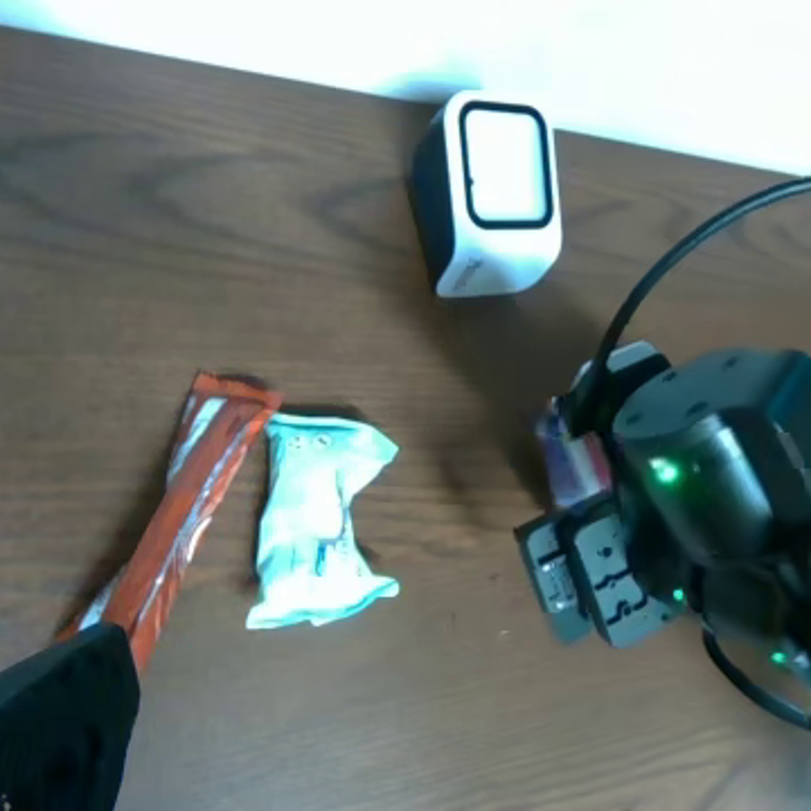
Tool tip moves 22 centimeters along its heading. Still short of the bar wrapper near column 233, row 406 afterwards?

yes

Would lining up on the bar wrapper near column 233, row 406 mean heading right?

no

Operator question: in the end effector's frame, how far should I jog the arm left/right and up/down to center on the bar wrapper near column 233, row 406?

left: 14.3 centimeters, then down: 11.0 centimeters

